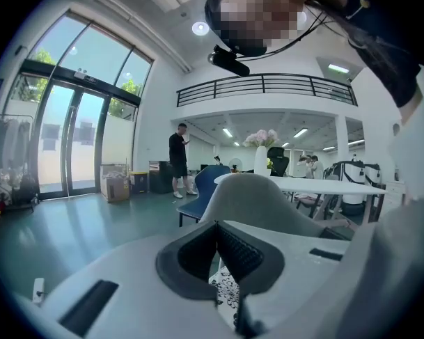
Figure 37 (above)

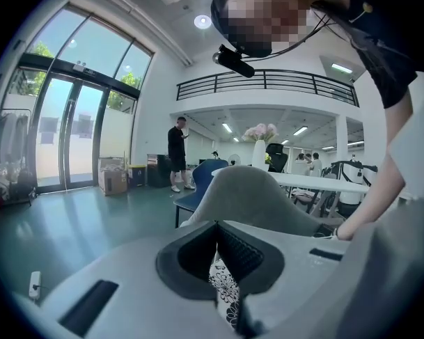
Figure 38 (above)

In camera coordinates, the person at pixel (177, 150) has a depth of 2.24 meters.
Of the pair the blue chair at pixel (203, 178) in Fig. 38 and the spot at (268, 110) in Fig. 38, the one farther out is the spot at (268, 110) in Fig. 38.
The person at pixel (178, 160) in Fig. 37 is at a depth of 2.31 meters.
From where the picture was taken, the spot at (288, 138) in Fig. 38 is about 4.71 meters away.
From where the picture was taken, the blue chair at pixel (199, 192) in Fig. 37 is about 1.19 meters away.
